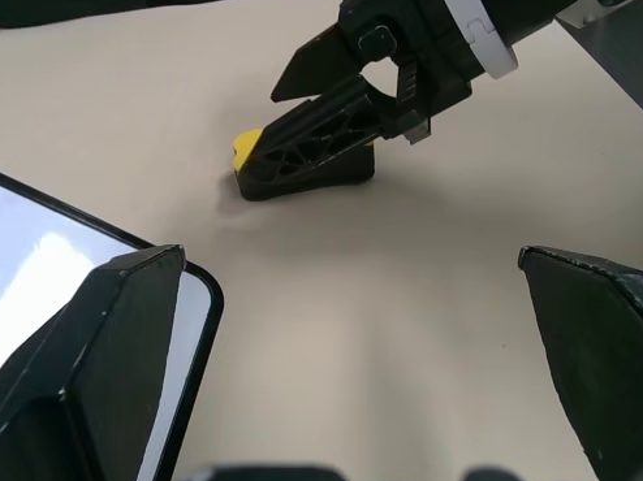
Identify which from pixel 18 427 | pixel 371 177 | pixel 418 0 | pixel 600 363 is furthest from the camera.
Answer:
pixel 371 177

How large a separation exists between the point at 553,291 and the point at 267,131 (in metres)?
0.157

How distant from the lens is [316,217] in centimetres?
24.5

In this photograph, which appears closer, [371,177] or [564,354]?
[564,354]

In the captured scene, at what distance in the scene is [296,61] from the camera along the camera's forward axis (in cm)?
23.0

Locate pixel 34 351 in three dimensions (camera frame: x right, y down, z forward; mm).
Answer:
(-35, 14, 63)

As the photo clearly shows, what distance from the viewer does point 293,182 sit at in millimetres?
243

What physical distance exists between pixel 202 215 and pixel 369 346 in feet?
0.359

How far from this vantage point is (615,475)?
0.075 m

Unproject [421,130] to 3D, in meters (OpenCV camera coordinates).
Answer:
(0.040, -0.045, 0.207)

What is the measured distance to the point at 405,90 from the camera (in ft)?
0.635

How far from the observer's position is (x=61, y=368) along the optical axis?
0.060 m

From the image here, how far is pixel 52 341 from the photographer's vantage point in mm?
64

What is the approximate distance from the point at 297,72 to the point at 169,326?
0.164m

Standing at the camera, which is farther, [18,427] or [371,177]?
[371,177]

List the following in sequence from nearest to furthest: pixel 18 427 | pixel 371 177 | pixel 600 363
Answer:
pixel 18 427 → pixel 600 363 → pixel 371 177

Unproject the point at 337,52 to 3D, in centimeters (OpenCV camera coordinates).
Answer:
(0.7, -7.9, 21.2)

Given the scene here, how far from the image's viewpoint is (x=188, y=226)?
248mm

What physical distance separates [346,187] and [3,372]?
0.205 metres

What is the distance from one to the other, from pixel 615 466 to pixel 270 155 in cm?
17.5

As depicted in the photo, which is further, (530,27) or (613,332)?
(530,27)

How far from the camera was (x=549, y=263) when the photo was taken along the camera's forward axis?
0.095m

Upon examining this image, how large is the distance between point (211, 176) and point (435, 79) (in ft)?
0.431
